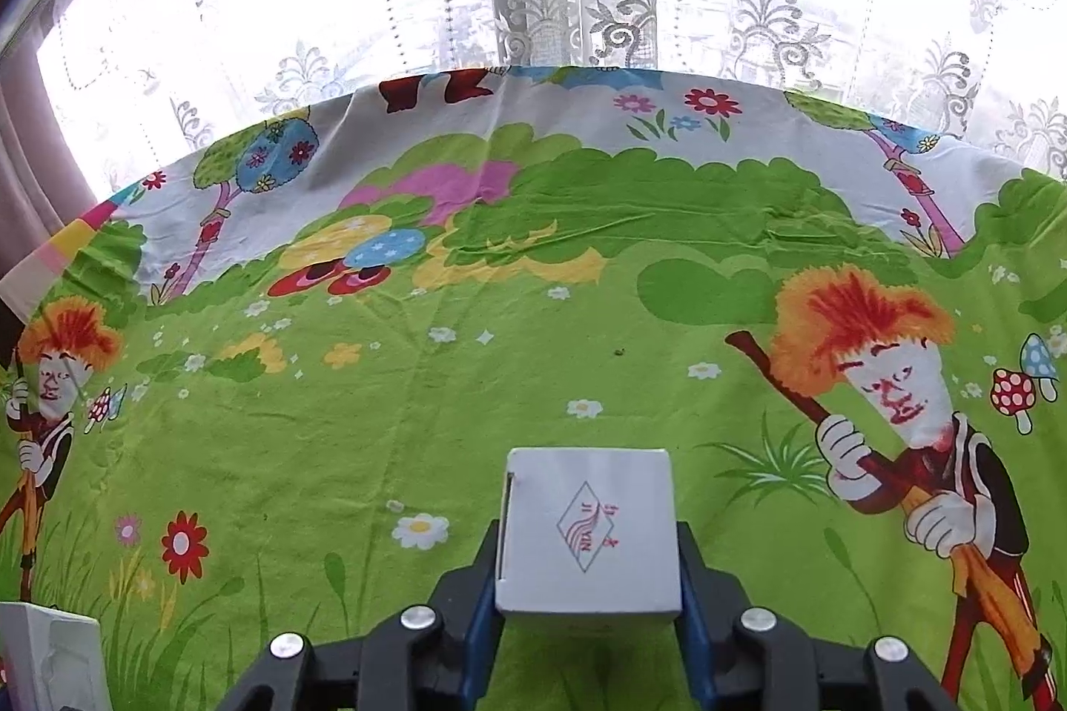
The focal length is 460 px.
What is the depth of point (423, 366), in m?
0.19
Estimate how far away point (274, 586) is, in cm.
13.1
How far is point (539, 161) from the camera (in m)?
0.27
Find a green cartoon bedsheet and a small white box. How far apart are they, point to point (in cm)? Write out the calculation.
Green cartoon bedsheet: at (285, 361), depth ~ 19.7 cm
Small white box: at (589, 535), depth ~ 9.6 cm
Gap across the image ~ 16.7 cm
Depth gap = 19.7 - 9.6 = 10.1 cm
Straight-line distance = sqrt(gap across the image**2 + depth gap**2) = sqrt(16.7**2 + 10.1**2) = 19.5 cm
